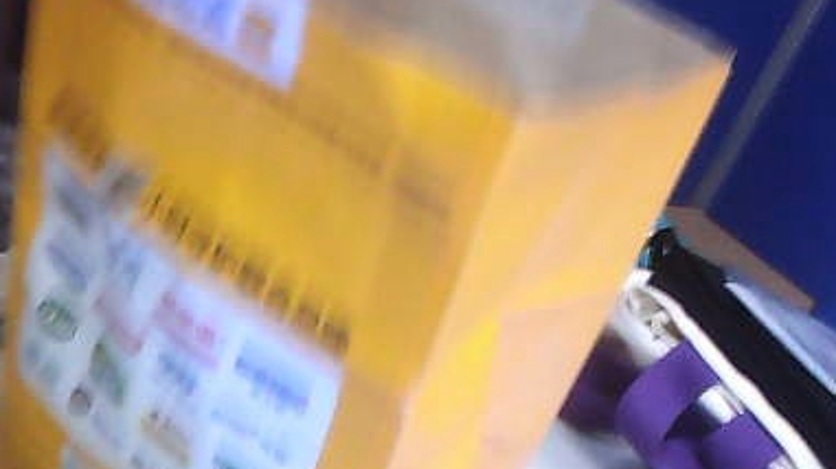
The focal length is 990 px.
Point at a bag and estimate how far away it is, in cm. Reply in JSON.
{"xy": [356, 154], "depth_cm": 21.0}
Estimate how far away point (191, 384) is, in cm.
27.0
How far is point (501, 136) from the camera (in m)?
0.19
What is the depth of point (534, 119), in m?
0.19
